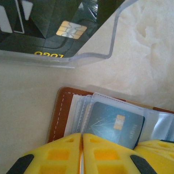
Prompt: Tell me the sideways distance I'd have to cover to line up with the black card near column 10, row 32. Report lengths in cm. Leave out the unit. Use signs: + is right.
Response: -3

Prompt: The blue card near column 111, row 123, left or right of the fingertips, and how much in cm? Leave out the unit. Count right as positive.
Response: +2

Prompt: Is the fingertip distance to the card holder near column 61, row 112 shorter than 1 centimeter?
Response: nope

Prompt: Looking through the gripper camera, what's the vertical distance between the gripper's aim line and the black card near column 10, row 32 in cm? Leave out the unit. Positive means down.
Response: -7

